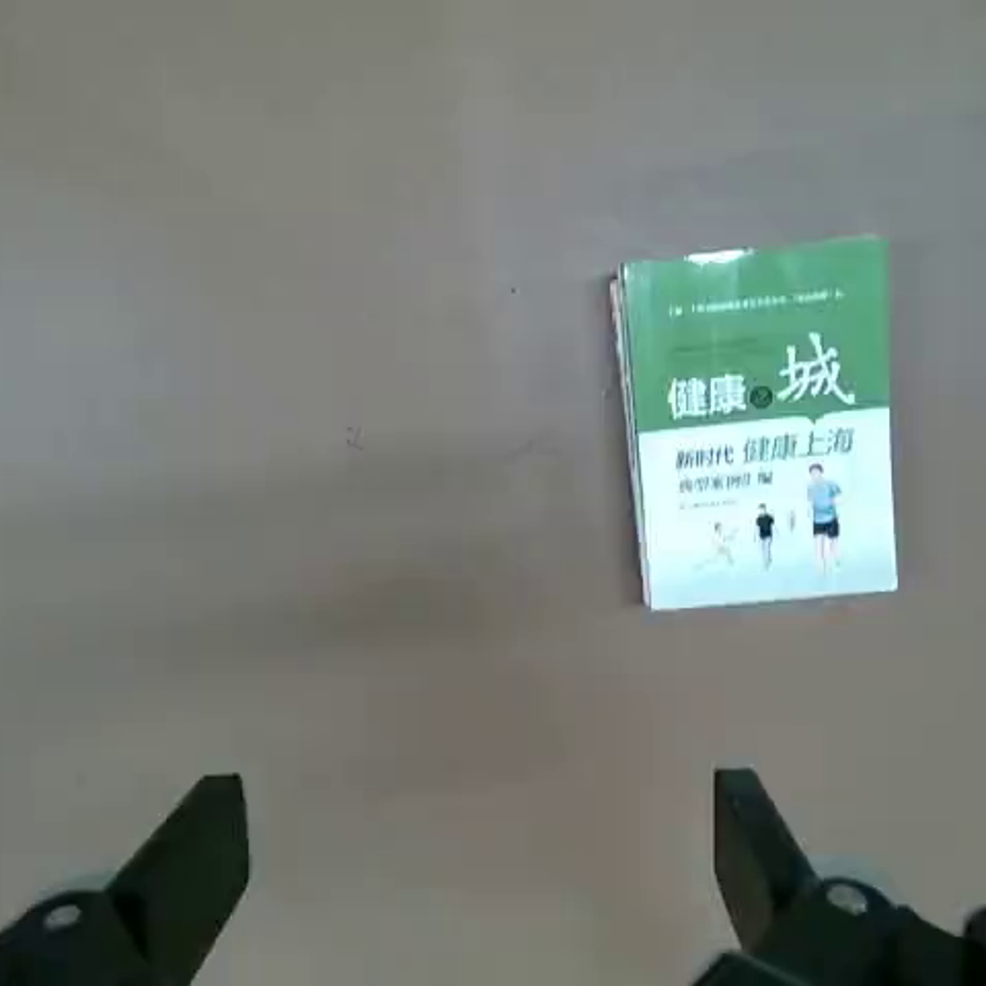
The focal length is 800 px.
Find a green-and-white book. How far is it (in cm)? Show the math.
Pixel: (759, 422)
Opposite edges: (747, 251), (778, 601)
Apparent size = √((778 - 747)² + (601 - 251)²) = 351 px
Actual size ≈ 23.9 cm
Distance = focal length × actual size / apparent size = 800 × 23.9 / 351 = 54.5 cm
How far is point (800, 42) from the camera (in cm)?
53.7
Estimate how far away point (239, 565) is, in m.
0.602
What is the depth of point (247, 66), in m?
0.544
